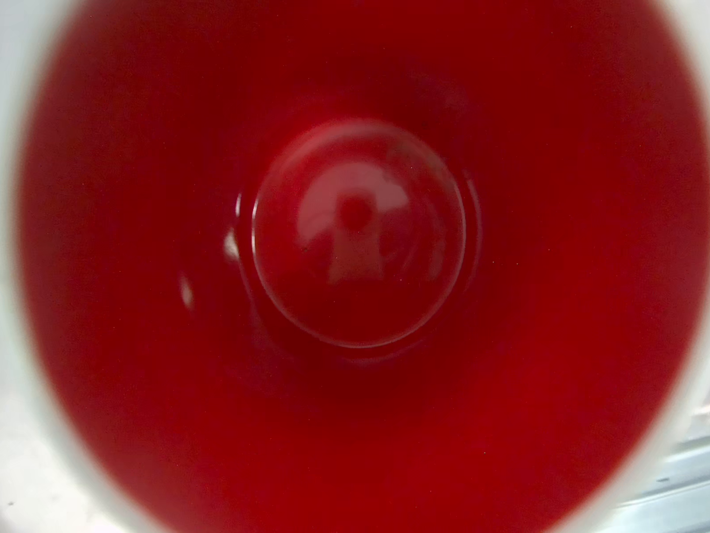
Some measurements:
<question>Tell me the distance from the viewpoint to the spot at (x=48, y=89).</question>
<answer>5.0 cm</answer>
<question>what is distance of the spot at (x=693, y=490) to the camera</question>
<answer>13.9 cm</answer>
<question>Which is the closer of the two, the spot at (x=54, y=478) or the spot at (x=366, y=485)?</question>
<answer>The spot at (x=366, y=485)</answer>
